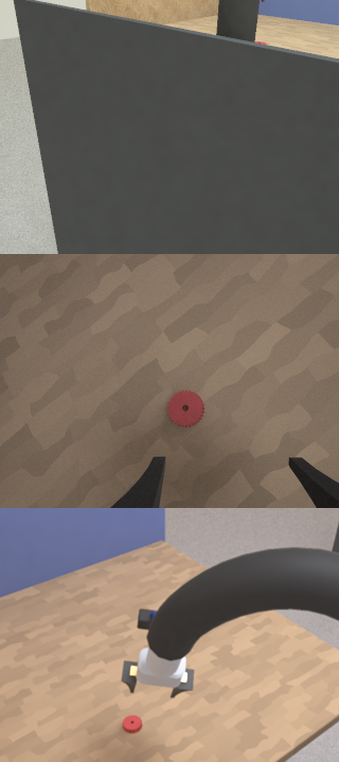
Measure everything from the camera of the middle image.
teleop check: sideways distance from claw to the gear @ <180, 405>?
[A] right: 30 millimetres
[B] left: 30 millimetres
[B] left: 30 millimetres
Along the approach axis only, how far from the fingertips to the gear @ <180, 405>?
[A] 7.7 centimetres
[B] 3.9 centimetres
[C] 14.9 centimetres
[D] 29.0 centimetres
[C] 14.9 centimetres
